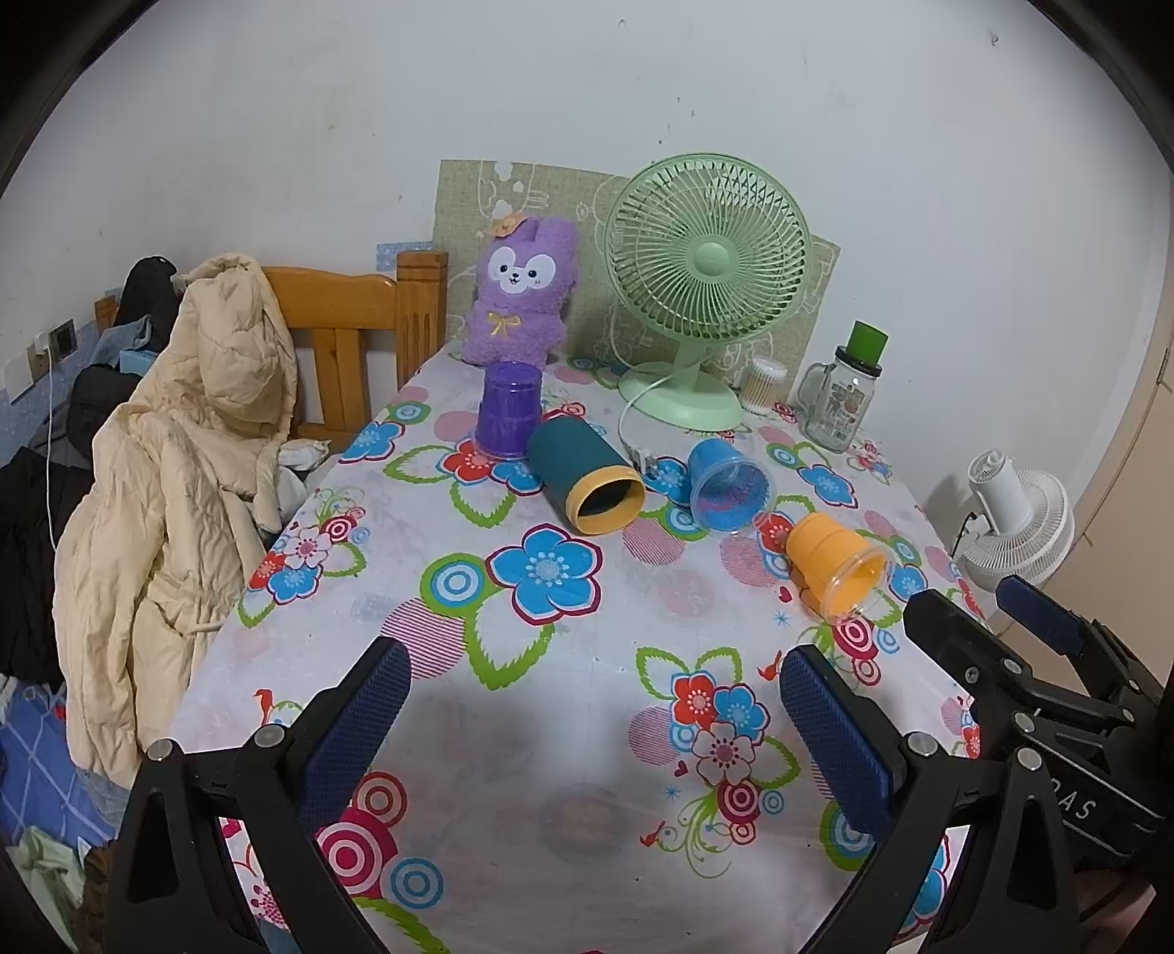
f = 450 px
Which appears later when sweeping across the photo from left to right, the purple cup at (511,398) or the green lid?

The green lid.

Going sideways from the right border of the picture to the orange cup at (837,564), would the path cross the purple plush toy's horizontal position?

No.

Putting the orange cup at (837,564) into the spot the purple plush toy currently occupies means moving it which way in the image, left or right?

Left.

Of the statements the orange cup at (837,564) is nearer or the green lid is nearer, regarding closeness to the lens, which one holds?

The orange cup is nearer.

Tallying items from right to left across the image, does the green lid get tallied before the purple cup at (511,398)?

Yes.

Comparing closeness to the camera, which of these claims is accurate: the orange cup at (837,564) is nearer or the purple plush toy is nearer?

The orange cup is nearer.

